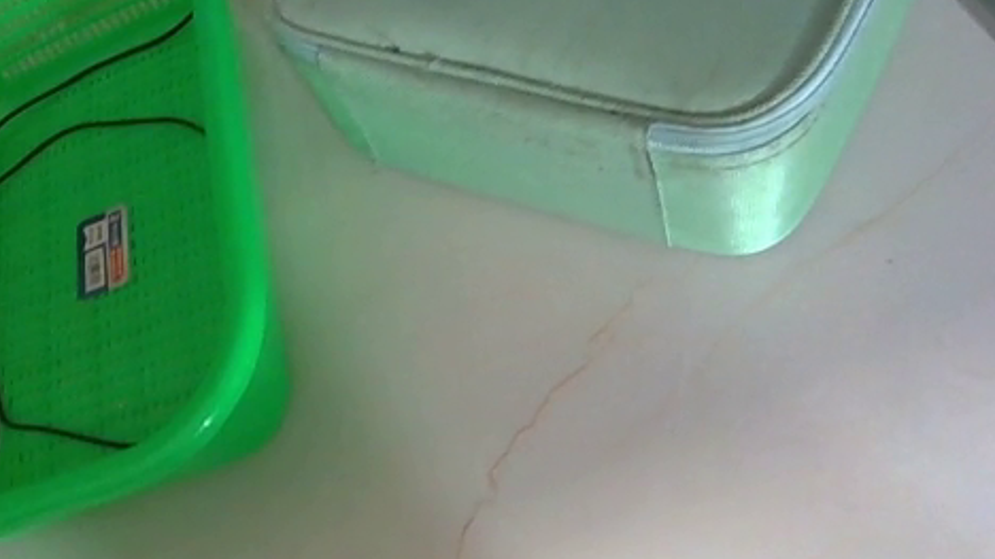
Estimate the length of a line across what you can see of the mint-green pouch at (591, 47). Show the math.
Real size ≈ 25.1 cm
Endpoints: (285, 47), (889, 47)
Size in pixels = 889 − 285 = 604 px
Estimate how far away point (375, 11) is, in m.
0.358
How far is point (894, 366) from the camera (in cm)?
32.1
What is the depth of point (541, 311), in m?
0.379
